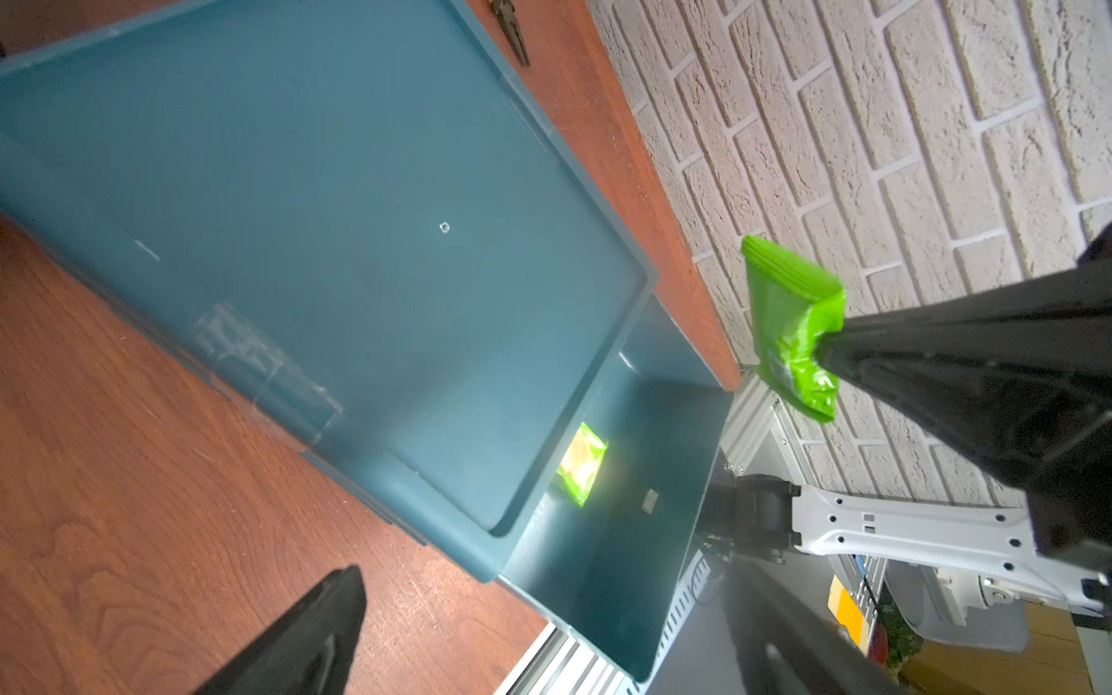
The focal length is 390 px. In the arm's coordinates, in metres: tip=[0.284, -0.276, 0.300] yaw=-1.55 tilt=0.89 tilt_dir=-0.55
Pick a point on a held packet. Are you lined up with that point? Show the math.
Held packet: at (789, 324)
Where the gripper would land if lowered straight down: (455, 536)
Offset right in the picture ≈ 0.105 m
Offset up in the picture ≈ 0.075 m
Picture right, in the arm's axes = (cos(yaw), sin(yaw)) = (cos(-1.55), sin(-1.55)) = (0.021, -1.000)
Picture up, in the arm's axes = (-sin(yaw), cos(yaw)) = (1.000, 0.021)
Move = offset right * picture right + offset up * picture up = 0.105 * (0.021, -1.000) + 0.075 * (1.000, 0.021) = (0.077, -0.103) m
New position = tip + move = (0.284, -0.276) + (0.077, -0.103) = (0.361, -0.379) m
Length of the move = sqrt(0.077^2 + (-0.103)^2) = 0.129 m
Lined up (within 0.02 m)? 0.129 >= 0.02, so no
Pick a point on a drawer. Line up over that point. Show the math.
Drawer: at (638, 559)
Where the gripper would land if lowered straight down: (455, 536)
Offset right in the picture ≈ 0.135 m
Offset up in the picture ≈ -0.031 m
Picture right, in the arm's axes = (cos(yaw), sin(yaw)) = (cos(-1.55), sin(-1.55)) = (0.021, -1.000)
Picture up, in the arm's axes = (-sin(yaw), cos(yaw)) = (1.000, 0.021)
Move = offset right * picture right + offset up * picture up = 0.135 * (0.021, -1.000) + (-0.031) * (1.000, 0.021) = (-0.028, -0.136) m
New position = tip + move = (0.284, -0.276) + (-0.028, -0.136) = (0.256, -0.412) m
Length of the move = sqrt((-0.028)^2 + (-0.136)^2) = 0.139 m
Already lined up (within 0.02 m)? 0.139 >= 0.02, so no
